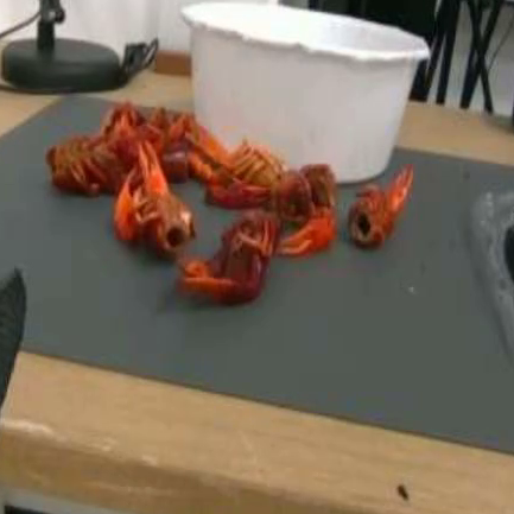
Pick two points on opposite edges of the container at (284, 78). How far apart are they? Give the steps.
Physical size ≈ 18.7 cm
Edges: (191, 50), (403, 115)
Size in the image = sqrt((403 - 191)^2 + (115 - 50)^2) = 222 px
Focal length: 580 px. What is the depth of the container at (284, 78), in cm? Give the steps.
Distance from the camera = focal length * physical size / size in the image = 580 * 18.7 / 222 = 48.9 cm
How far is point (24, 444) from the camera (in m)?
0.23
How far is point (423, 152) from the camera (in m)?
0.60
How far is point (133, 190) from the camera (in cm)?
40.5
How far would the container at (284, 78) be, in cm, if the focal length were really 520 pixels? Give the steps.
Distance from the camera = focal length * physical size / size in the image = 520 * 18.7 / 222 = 43.8 cm
